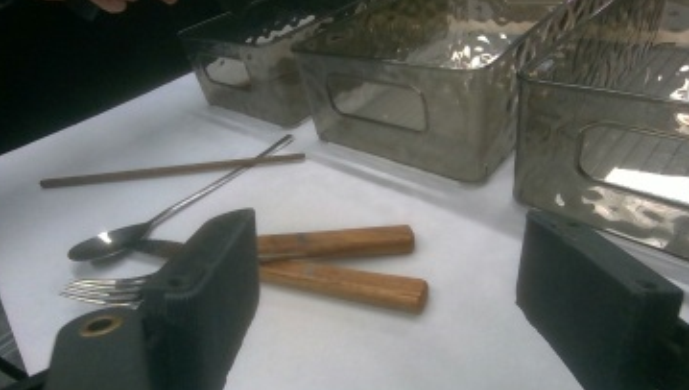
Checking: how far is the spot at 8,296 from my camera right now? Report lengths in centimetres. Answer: 27.2 cm
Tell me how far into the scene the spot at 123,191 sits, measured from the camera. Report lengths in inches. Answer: 13.8 in
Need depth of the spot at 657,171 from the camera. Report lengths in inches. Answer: 7.3 in
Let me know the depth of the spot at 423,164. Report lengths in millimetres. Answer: 280 mm
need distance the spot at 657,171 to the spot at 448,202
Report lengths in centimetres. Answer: 10.7 cm
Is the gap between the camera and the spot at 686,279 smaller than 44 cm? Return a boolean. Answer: True
